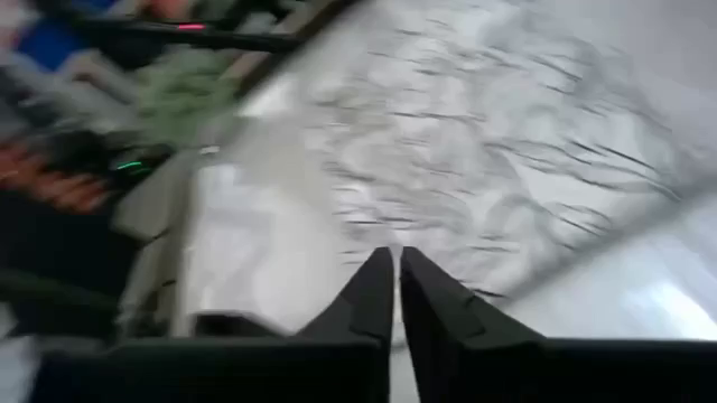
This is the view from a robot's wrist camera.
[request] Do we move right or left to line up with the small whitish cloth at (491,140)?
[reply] right
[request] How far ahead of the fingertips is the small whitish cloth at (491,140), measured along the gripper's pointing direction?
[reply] 18.8 cm
